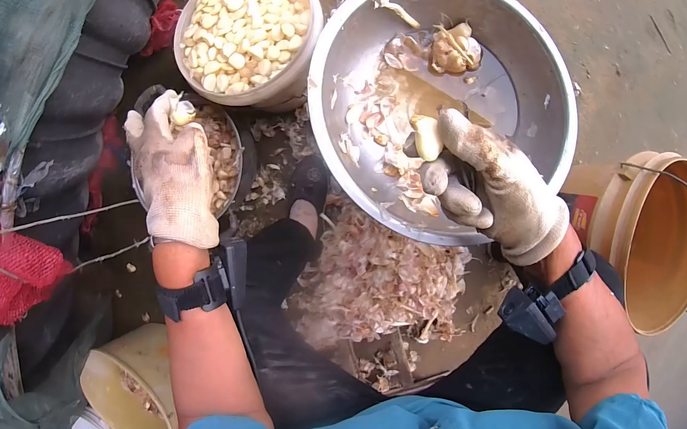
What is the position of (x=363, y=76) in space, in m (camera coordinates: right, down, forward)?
(0.028, -0.179, 0.400)

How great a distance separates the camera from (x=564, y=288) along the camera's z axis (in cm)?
23.4

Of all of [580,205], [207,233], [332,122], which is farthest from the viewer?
[580,205]

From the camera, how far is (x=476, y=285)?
748mm

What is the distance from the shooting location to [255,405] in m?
0.301

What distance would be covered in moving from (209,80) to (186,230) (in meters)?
0.371

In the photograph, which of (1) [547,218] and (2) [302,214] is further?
(2) [302,214]

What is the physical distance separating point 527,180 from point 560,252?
2.88 inches

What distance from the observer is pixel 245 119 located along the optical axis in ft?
2.353

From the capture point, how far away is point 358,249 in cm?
65.7

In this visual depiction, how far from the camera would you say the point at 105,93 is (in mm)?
437

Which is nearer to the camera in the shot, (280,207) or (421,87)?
(421,87)

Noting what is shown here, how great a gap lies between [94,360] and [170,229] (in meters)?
0.866

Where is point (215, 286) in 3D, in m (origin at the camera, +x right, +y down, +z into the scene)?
(-0.108, 0.062, 0.261)

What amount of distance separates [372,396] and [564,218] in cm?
34.8

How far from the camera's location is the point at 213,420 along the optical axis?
24.7 cm

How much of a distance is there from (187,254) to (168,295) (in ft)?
0.134

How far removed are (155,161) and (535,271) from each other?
1.109ft

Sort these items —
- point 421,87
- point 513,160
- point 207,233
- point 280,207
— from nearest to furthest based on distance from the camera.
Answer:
point 513,160, point 207,233, point 421,87, point 280,207

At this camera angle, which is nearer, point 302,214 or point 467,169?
point 467,169

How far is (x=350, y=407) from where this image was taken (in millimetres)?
380

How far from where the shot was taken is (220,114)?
651 mm

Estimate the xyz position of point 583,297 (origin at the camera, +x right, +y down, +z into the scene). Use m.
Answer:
(0.212, 0.074, 0.226)
